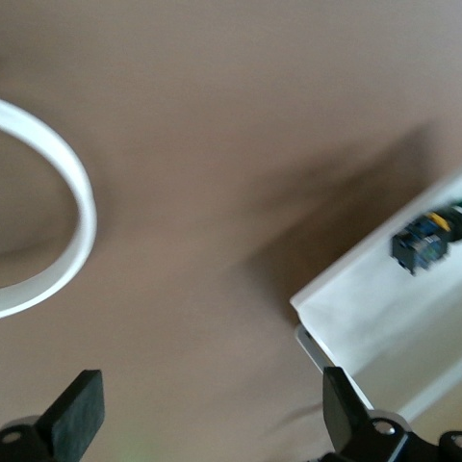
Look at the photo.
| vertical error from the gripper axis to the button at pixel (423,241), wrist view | Up: 4.3 cm. |
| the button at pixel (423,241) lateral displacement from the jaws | Right: 17.3 cm. |
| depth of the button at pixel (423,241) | 32.7 cm. |
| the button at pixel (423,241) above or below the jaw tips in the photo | Above. |
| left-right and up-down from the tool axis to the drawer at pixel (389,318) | Right: 18.7 cm; down: 5.9 cm. |
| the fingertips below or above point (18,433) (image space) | Above. |
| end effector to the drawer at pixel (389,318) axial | 26.9 cm. |
